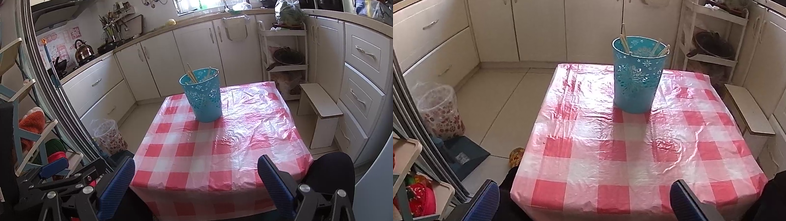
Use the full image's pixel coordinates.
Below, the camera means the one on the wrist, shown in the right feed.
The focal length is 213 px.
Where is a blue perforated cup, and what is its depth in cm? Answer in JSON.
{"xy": [639, 74], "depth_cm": 43.3}
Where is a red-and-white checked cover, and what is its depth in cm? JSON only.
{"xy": [637, 153], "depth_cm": 42.1}
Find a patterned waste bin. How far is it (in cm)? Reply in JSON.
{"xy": [440, 112], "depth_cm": 86.0}
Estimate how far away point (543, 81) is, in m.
1.440
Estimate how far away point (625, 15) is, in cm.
119.7
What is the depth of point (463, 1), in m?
1.175
